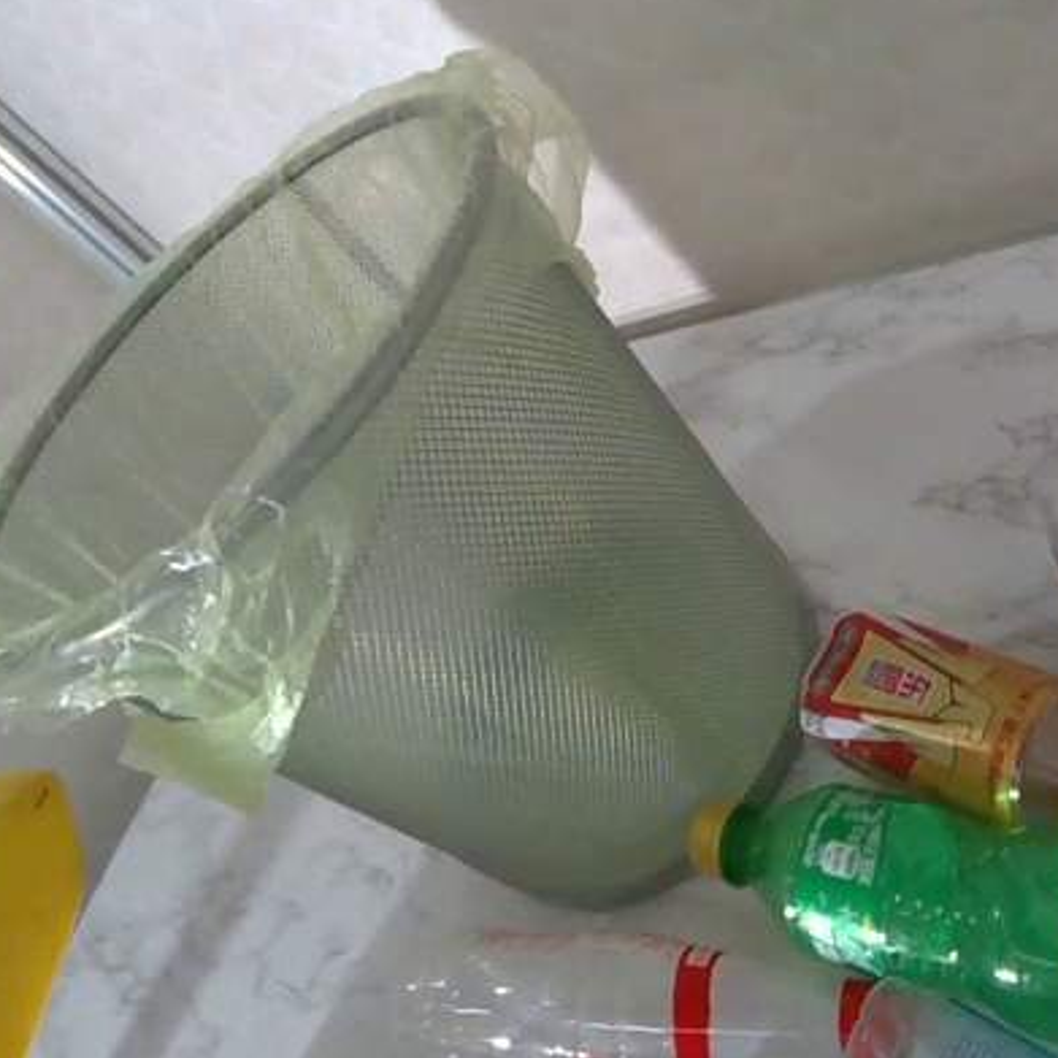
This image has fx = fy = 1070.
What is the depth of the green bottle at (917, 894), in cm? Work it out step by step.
Physical size: about 5.7 cm
Edge pixels: (889, 974), (949, 809)
Size in the image = sqrt((949 - 889)^2 + (974 - 809)^2) = 176 px
Distance = focal length * physical size / size in the image = 1070 * 5.7 / 176 = 34.7 cm
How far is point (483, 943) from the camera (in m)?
0.44
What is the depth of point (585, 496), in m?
0.36
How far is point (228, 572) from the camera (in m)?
0.28
